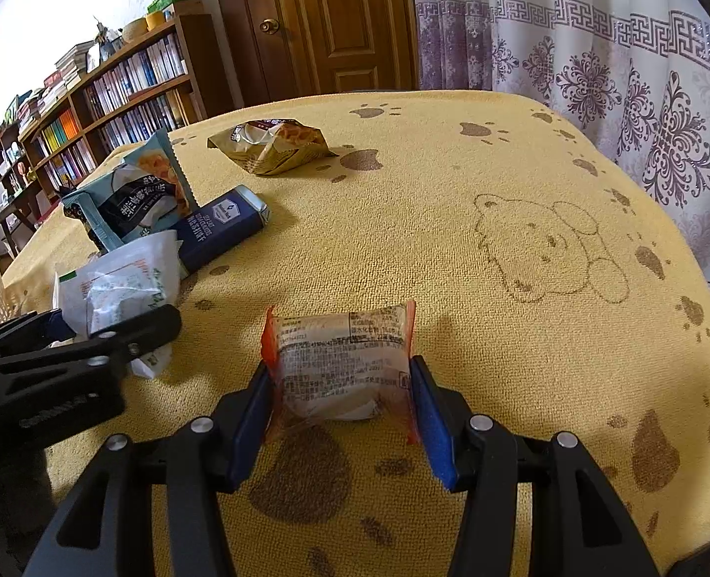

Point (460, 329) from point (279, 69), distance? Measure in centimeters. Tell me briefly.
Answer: Just about 136.2 cm.
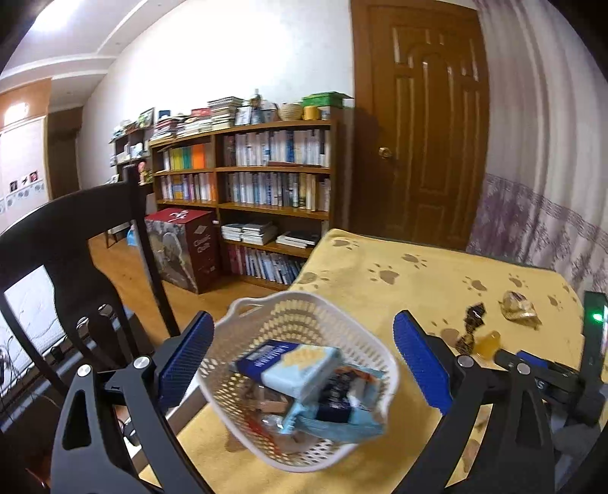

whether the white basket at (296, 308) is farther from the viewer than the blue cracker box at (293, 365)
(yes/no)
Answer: Yes.
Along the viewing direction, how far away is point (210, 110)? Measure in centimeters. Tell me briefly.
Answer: 128.0 cm, roughly.
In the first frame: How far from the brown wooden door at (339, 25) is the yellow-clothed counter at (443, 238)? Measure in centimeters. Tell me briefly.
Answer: Close to 123.6 cm.
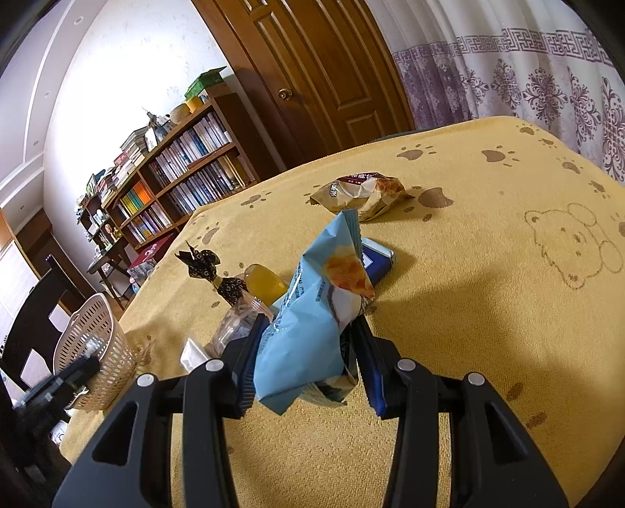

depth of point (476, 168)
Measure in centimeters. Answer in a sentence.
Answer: It's roughly 24.3 cm from the lens.
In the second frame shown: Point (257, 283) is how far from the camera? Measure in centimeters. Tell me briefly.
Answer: 171.0 cm, roughly.
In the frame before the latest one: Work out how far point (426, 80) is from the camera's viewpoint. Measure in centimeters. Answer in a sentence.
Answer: Its depth is about 95.8 cm.
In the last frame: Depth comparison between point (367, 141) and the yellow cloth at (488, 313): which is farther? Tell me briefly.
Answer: Point (367, 141), by depth.
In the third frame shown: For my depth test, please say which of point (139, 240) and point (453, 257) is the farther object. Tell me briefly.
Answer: Point (139, 240), by depth.
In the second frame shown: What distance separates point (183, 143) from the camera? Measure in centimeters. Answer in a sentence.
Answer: It's about 159.8 cm away.
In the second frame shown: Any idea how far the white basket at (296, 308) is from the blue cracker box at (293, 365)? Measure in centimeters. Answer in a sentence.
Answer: The distance is about 10.1 cm.
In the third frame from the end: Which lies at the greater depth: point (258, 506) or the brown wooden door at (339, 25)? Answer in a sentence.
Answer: It's the brown wooden door at (339, 25).
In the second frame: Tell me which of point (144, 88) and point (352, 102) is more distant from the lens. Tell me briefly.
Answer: Probably point (144, 88).
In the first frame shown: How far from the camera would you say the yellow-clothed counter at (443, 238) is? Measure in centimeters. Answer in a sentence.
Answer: It's about 17.8 cm away.
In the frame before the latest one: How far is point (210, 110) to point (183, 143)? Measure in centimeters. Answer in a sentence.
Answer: It's about 48.0 cm.
